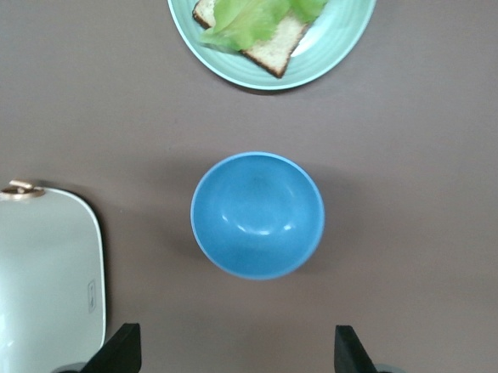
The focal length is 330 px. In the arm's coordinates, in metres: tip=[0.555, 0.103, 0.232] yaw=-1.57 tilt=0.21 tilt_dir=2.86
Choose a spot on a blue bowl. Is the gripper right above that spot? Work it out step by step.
Blue bowl: at (258, 216)
Where the gripper would land: (262, 206)
Gap right in the image ≈ -0.004 m
Gap up in the image ≈ -0.012 m
Image right, in the arm's axes = (cos(yaw), sin(yaw)) = (cos(-1.57), sin(-1.57)) = (0.001, -1.000)
Image up, in the arm's axes = (-sin(yaw), cos(yaw)) = (1.000, 0.001)
Move = gap right × image right + gap up × image up = -0.004 × (0.001, -1.000) + (-0.012) × (1.000, 0.001) = (-0.012, 0.004) m
New position = tip + move = (0.555, 0.103) + (-0.012, 0.004) = (0.543, 0.107) m
Length of the move = √((-0.012)² + 0.004²) = 0.013 m
Lined up (within 0.02 m)? 0.013 < 0.02, so yes
